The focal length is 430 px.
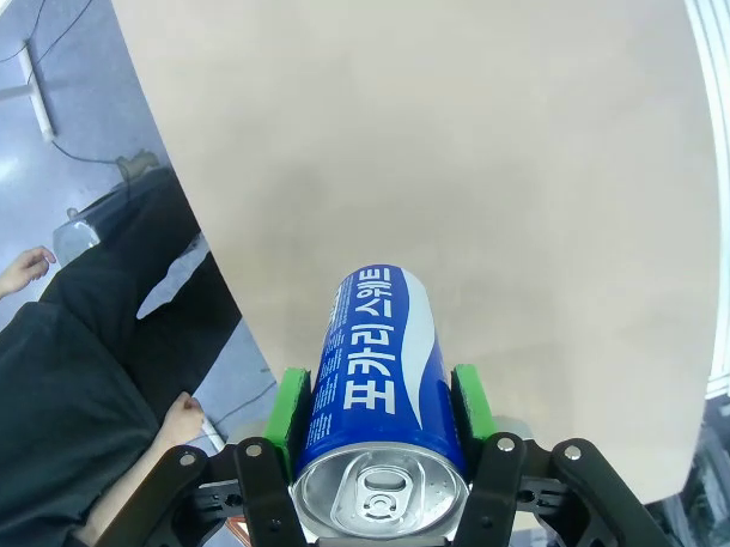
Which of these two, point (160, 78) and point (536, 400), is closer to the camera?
point (160, 78)

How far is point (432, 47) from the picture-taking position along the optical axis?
36.7 cm

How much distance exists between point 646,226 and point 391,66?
31.3 cm

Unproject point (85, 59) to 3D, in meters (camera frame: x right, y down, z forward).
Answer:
(-1.095, -0.848, 1.309)

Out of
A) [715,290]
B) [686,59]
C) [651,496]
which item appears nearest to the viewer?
[686,59]

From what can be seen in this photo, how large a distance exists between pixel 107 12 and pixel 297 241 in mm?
1490

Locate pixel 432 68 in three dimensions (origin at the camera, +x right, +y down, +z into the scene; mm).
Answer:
(64, -193, 376)

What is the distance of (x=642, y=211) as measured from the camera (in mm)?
391

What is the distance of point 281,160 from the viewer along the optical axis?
0.443 meters

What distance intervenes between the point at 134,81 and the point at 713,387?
6.224 ft

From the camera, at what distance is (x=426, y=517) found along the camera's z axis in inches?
4.24

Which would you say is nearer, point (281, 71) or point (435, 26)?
point (435, 26)

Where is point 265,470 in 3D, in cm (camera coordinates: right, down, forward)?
(-2.3, 4.6, 9.1)

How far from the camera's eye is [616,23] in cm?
31.7

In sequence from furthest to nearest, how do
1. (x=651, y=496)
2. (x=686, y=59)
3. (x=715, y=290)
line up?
(x=651, y=496) > (x=715, y=290) > (x=686, y=59)

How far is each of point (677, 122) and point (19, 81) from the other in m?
2.219

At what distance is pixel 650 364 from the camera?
464mm

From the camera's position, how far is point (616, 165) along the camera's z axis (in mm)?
378

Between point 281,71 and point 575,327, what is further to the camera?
point 575,327

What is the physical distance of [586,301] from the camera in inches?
17.61

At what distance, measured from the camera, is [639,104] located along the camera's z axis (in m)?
0.346

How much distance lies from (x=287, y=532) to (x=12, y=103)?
7.472ft

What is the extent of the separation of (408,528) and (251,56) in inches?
17.08
